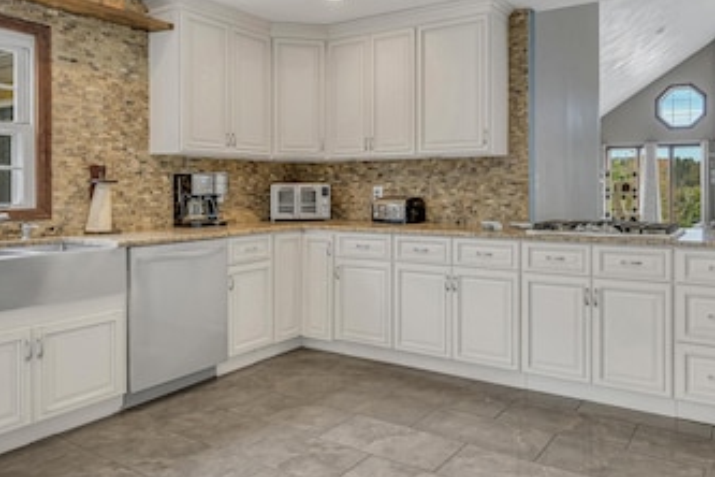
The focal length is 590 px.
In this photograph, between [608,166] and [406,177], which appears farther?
[608,166]

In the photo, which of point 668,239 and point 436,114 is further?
point 436,114

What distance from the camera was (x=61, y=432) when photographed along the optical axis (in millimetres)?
2990

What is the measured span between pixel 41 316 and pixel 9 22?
1611mm

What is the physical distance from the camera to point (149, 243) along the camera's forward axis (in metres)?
3.25

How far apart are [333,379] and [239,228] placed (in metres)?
1.15

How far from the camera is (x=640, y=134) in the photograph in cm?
1049

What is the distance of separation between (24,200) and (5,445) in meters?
1.32

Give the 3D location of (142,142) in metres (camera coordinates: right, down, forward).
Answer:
(-1.37, -0.63, 3.92)

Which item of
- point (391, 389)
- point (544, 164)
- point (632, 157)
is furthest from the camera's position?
point (632, 157)

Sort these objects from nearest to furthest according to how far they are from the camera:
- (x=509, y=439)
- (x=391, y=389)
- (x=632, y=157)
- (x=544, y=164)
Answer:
(x=509, y=439)
(x=391, y=389)
(x=544, y=164)
(x=632, y=157)

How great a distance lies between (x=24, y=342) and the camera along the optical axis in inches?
110

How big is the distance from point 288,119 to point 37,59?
164 cm

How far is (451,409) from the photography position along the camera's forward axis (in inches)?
123

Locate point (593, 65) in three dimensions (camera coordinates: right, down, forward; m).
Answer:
(2.25, -1.64, 5.29)

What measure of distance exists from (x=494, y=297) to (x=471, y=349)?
1.16 feet

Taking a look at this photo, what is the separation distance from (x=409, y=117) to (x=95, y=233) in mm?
2101

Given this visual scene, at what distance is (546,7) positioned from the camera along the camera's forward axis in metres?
3.82

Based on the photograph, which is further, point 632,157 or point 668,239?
point 632,157

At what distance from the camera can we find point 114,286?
312cm

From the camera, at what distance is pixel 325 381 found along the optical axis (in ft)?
11.9

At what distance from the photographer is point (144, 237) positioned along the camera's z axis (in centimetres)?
337

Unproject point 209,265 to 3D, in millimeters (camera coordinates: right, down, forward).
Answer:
(-853, 144, 3583)
